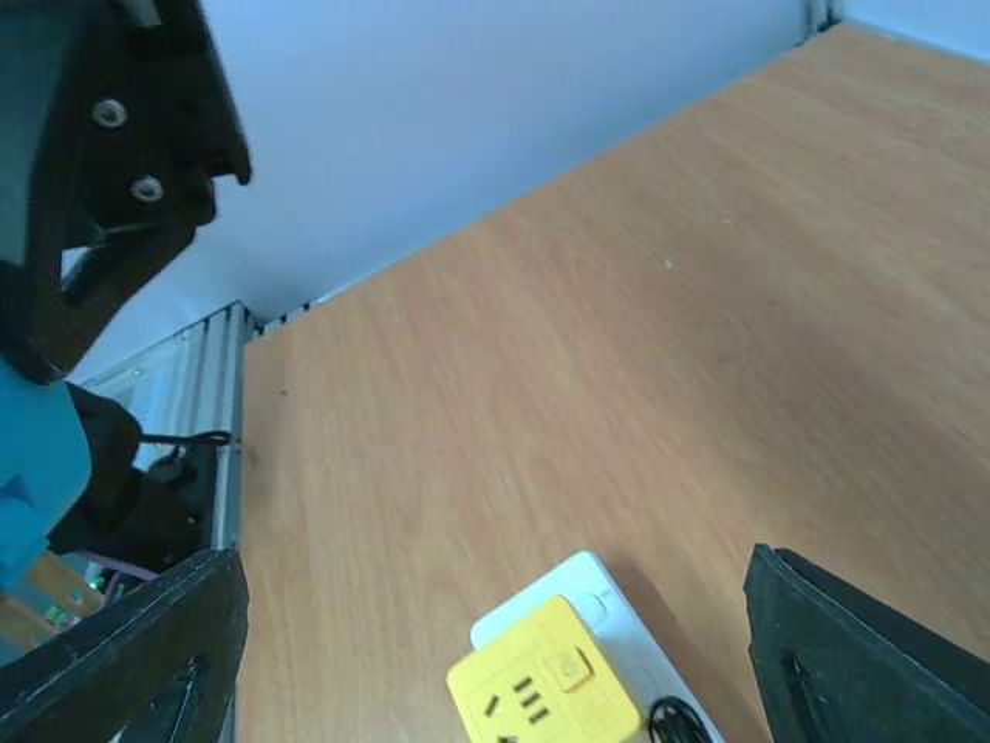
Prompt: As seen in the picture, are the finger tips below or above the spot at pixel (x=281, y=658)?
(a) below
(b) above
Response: (b)

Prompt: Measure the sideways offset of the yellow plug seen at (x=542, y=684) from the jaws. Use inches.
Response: 0.7 inches to the right

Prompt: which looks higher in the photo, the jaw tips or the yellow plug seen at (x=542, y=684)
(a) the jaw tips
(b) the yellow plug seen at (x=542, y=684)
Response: (a)

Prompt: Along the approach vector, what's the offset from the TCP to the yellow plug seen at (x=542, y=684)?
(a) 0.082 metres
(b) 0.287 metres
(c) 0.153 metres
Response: (a)

